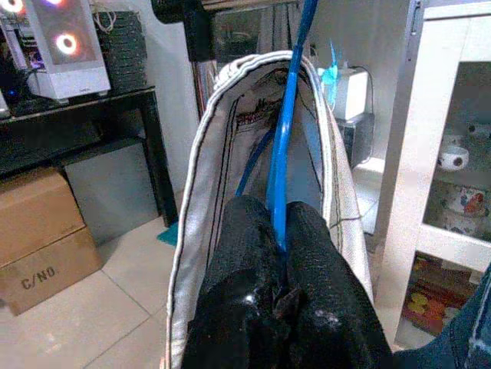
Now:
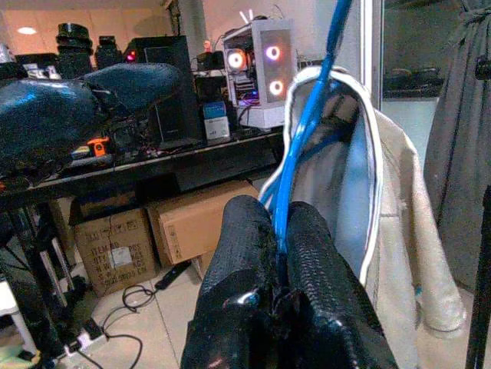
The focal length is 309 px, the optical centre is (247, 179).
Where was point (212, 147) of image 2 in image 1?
out of view
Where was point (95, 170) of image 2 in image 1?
out of view
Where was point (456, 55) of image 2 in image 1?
[264, 13]
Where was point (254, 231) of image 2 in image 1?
on the gripper
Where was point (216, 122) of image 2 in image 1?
out of view
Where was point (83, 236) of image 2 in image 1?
out of view
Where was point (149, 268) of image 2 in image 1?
out of view
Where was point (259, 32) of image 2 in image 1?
out of view
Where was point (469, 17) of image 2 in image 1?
out of view
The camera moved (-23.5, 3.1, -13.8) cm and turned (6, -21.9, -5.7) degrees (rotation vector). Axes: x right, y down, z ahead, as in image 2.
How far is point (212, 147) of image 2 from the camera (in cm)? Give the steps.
In image 1: out of view, so can't triangulate
Depth by eye ≈ 118.2 cm
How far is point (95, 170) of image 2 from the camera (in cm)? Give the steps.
In image 1: out of view, so can't triangulate
Depth by eye ≈ 102.2 cm
